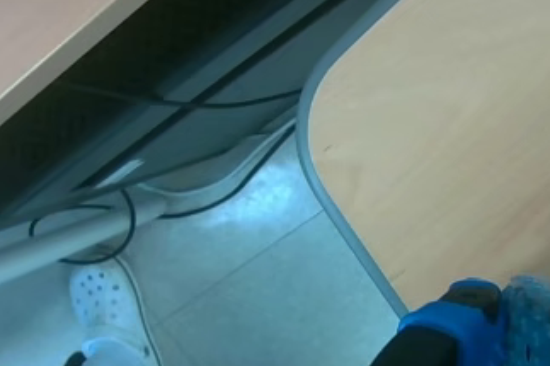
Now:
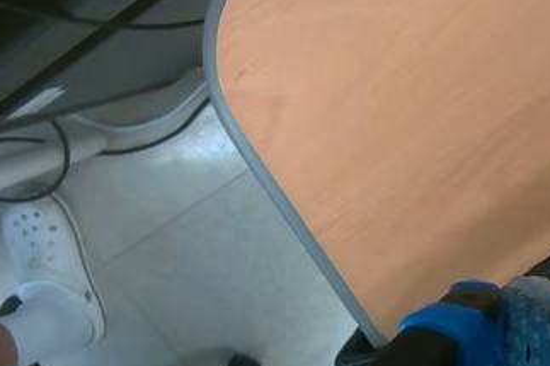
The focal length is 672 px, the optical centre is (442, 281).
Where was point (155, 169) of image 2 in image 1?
[210, 230]
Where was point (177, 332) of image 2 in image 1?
out of view
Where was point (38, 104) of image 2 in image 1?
[120, 175]
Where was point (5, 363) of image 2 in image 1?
out of view
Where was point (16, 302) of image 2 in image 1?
[81, 358]
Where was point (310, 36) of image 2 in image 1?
[386, 113]
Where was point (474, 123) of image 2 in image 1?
[524, 181]
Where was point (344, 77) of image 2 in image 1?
[414, 146]
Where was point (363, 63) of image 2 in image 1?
[430, 134]
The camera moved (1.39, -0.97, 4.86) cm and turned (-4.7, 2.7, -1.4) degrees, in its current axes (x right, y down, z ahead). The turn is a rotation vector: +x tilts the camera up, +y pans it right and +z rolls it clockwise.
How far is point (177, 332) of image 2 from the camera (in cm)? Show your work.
Same point in image 1: out of view, so can't triangulate
Depth: about 122.4 cm
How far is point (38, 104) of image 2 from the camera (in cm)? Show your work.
Same point in image 1: (120, 175)
Lens distortion: small
Corrected for the turn = (120, 175) rotated by (4.7, -2.7, 1.4) degrees = (78, 106)
Disparity in x = 78 - 38 = 40 px
Pixels from centre = 78 - 442 = -364 px
Depth = (focal length * move right - pixels from centre * move ahead) / disparity = (672 * 1.39 - (-364) * 4.86) / 40 = (934.08 - (-1769.04)) / 40 = 2703.12 / 40 = 67.6 cm
